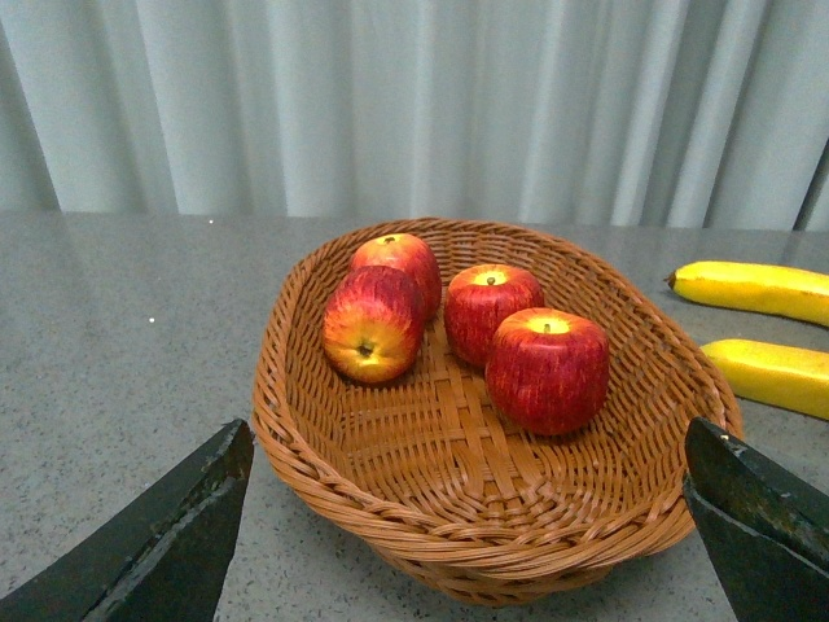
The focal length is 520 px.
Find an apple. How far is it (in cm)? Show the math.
Pixel: (547, 368)
Opposite edges: (533, 432), (563, 311)
Size in pixels = sqrt((563 - 533)^2 + (432 - 311)^2) = 125 px
Physical size: about 7.1 cm
Depth = focal length * physical size / size in pixels = 520 * 7.1 / 125 = 29.5 cm
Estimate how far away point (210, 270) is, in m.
0.52
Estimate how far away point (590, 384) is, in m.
0.28
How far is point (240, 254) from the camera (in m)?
0.56
